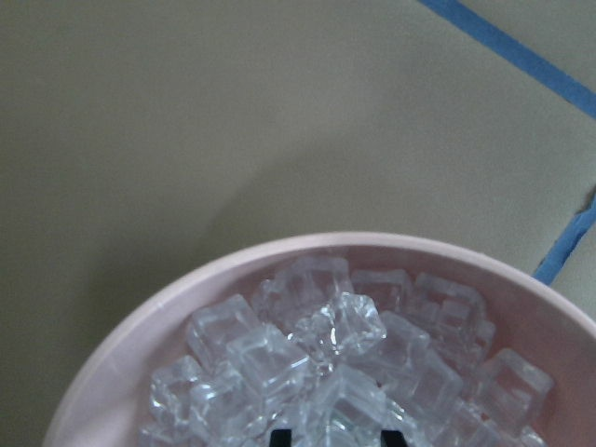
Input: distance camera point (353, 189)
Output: The camera is 8.6 in from point (353, 189).
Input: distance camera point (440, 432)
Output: The camera is 6.7 in from point (440, 432).
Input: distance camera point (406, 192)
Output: The camera is 8.5 in from point (406, 192).
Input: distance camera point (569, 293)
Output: The camera is 8.6 in from point (569, 293).
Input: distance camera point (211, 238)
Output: The camera is 8.8 in from point (211, 238).
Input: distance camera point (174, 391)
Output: The camera is 6.8 in from point (174, 391).
